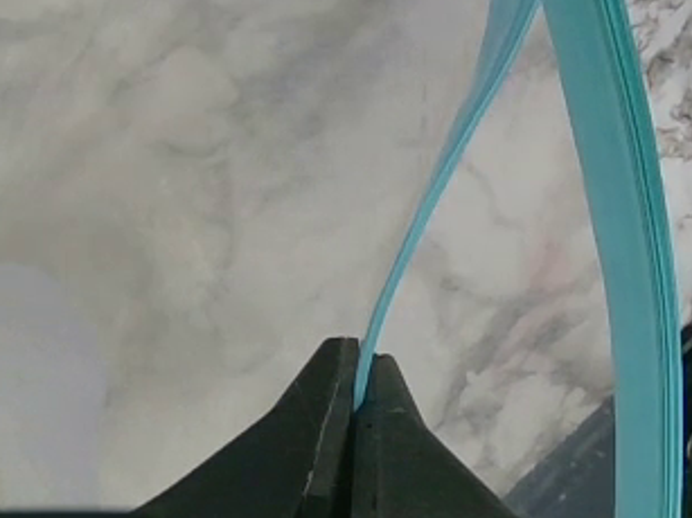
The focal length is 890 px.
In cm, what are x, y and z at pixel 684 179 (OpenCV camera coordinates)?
(20.3, -4.8, 52.0)

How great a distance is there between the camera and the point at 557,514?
489 millimetres

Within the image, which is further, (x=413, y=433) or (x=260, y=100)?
(x=260, y=100)

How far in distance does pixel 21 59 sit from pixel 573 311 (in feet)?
1.006

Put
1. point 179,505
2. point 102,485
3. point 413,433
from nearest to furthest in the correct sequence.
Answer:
1. point 179,505
2. point 413,433
3. point 102,485

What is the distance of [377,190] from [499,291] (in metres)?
0.092

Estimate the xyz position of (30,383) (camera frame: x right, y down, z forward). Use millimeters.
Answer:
(-113, 45, 322)

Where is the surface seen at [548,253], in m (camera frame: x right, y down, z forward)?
(0.107, -0.003, 0.462)

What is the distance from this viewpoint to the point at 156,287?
1.132 ft

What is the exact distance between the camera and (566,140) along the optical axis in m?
0.460

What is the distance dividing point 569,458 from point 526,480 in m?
0.034

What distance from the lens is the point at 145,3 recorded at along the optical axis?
1.083 ft

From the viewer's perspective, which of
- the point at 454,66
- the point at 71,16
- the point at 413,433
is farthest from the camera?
the point at 454,66

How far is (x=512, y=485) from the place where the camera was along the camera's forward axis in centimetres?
46.7

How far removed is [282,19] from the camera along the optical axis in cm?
36.2

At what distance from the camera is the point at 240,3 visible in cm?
35.1

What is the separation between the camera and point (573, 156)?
464mm

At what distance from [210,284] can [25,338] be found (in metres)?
0.073

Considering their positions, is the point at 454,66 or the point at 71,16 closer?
the point at 71,16

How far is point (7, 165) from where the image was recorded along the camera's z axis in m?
0.311

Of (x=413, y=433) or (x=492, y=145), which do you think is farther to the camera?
(x=492, y=145)

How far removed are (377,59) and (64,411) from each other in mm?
195

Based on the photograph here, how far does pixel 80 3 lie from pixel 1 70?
3.7cm
